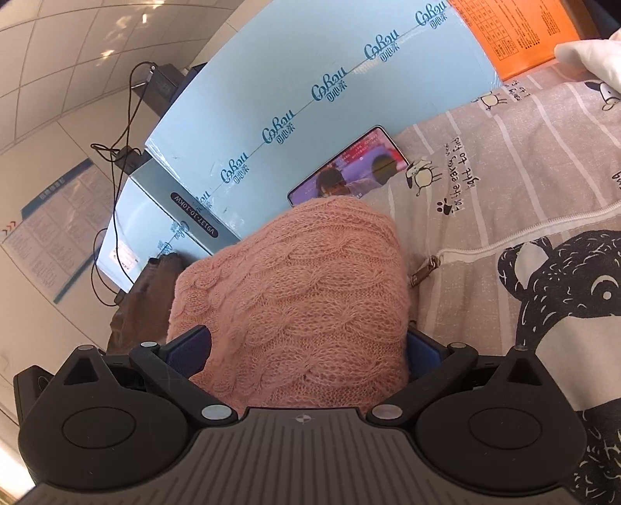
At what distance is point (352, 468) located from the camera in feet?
0.133

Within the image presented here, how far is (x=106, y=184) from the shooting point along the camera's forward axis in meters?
2.145

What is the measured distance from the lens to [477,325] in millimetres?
126

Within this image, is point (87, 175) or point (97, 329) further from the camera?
point (87, 175)

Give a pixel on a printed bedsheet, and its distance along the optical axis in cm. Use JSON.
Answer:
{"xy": [523, 163], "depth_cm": 16.7}

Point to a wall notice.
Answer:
(51, 232)

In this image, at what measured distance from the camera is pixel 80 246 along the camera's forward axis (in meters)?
1.796

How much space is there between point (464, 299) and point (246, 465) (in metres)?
0.144

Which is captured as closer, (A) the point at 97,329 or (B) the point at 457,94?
(B) the point at 457,94

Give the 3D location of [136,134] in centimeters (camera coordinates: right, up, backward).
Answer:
(-176.7, 133.8, -256.7)

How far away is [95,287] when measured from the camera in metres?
1.793

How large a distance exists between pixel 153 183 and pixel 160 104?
343.9 centimetres

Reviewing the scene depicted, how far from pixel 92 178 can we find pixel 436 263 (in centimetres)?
280.0

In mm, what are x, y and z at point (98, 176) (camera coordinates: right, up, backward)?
(-1841, 746, -2094)

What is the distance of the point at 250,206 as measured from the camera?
0.421 meters

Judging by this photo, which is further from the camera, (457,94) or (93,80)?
(93,80)

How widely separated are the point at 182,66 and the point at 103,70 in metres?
1.731

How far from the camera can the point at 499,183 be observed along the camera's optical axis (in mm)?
180

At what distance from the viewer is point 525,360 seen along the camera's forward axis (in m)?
0.066
